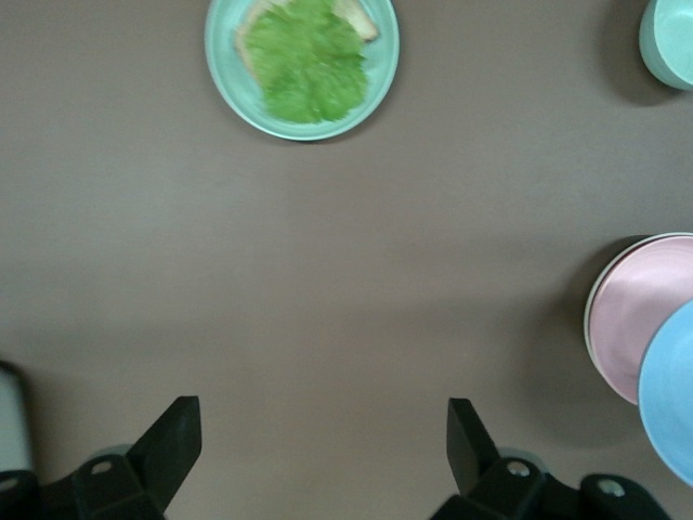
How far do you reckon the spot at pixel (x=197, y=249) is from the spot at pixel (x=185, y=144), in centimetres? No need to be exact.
About 12 cm
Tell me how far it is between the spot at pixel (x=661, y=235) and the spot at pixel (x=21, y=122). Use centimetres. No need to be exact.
About 72 cm
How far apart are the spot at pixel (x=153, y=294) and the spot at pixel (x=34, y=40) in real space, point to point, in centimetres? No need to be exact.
About 30 cm
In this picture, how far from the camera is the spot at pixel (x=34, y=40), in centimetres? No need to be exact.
About 45 cm
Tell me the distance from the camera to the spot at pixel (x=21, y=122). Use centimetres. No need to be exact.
About 46 cm
